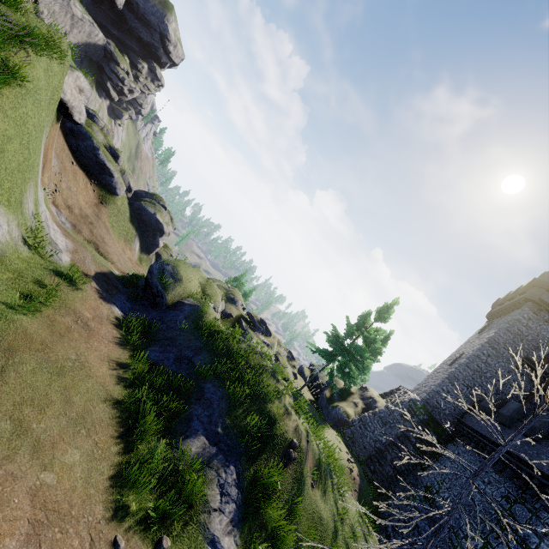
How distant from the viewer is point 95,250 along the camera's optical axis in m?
19.7

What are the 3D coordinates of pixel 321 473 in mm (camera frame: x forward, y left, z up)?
(11961, -2037, -8653)

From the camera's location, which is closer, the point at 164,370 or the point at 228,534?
the point at 228,534

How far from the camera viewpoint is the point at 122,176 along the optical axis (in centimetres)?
2791

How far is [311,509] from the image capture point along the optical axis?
10.0m

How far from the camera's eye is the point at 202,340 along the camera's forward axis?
12.9 m

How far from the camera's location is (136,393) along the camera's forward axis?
30.1 feet

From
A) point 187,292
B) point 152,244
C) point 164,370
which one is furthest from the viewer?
point 152,244

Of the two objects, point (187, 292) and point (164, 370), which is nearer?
point (164, 370)

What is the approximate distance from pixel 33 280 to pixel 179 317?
625 centimetres

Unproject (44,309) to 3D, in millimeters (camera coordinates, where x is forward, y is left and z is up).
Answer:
(9508, 7978, -1203)

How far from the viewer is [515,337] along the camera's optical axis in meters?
24.9

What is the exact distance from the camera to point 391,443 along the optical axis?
80.5 feet

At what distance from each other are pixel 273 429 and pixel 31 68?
52.7 ft

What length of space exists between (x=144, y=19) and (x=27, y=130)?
64.3 metres

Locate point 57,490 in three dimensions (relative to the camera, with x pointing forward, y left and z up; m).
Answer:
(5.38, 4.26, -4.23)

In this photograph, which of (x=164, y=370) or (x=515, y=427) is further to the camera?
(x=515, y=427)

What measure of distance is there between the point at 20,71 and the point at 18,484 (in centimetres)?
1184

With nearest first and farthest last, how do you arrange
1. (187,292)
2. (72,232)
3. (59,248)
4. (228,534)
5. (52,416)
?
1. (52,416)
2. (228,534)
3. (59,248)
4. (187,292)
5. (72,232)

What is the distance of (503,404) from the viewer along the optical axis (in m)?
20.9

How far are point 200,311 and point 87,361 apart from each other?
22.4ft

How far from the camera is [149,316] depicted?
45.1 ft

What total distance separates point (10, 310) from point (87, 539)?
6.53 metres
